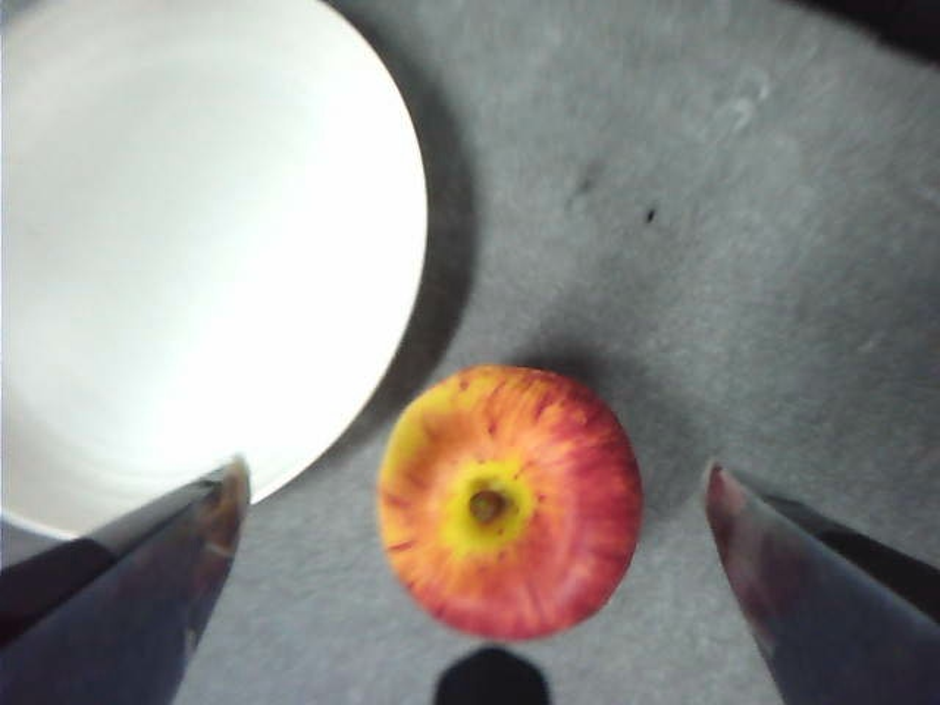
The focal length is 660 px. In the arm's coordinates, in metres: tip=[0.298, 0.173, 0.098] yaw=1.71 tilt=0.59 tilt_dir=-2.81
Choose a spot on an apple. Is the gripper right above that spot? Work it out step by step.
Apple: pixel (510, 503)
Going straight down, the gripper lands at: (493, 480)
Offset right in the image ~ 0.004 m
Offset up in the image ~ -0.006 m
Image right, in the arm's axes = (cos(yaw), sin(yaw)) = (cos(1.71), sin(1.71)) = (-0.139, 0.990)
Image up, in the arm's axes = (-sin(yaw), cos(yaw)) = (-0.990, -0.139)
Move = offset right * image right + offset up * image up = 0.004 * (-0.139, 0.990) + (-0.006) * (-0.990, -0.139) = (0.005, 0.005) m
New position = tip + move = (0.298, 0.173) + (0.005, 0.005) = (0.303, 0.178) m
Distance to move = sqrt(0.005**2 + 0.005**2) = 0.007 m
Lined up (within 0.02 m)? 0.007 < 0.02, so yes
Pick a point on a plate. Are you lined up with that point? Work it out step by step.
Plate: pixel (184, 248)
Going straight down, the gripper lands at: (493, 480)
Offset right in the image ~ -0.122 m
Offset up in the image ~ 0.085 m
Image right, in the arm's axes = (cos(yaw), sin(yaw)) = (cos(1.71), sin(1.71)) = (-0.139, 0.990)
Image up, in the arm's axes = (-sin(yaw), cos(yaw)) = (-0.990, -0.139)
Move = offset right * image right + offset up * image up = -0.122 * (-0.139, 0.990) + 0.085 * (-0.990, -0.139) = (-0.067, -0.133) m
New position = tip + move = (0.298, 0.173) + (-0.067, -0.133) = (0.231, 0.040) m
Distance to move = sqrt((-0.067)**2 + (-0.133)**2) = 0.149 m
Lined up (within 0.02 m)? 0.149 >= 0.02, so no
